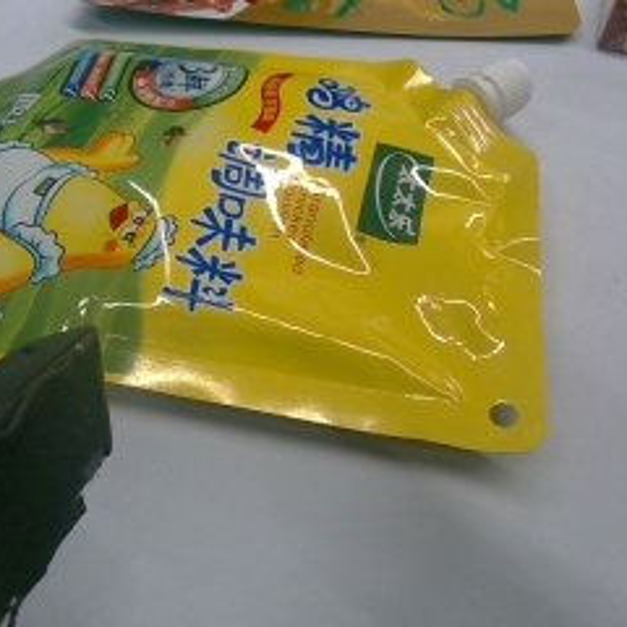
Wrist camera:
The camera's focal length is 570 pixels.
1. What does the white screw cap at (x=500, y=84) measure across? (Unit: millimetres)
About 22 mm across.
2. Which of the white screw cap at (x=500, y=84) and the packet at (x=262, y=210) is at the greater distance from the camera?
The white screw cap sits farther back.
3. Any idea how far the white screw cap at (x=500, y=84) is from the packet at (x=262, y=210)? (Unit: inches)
About 4.0 in apart.
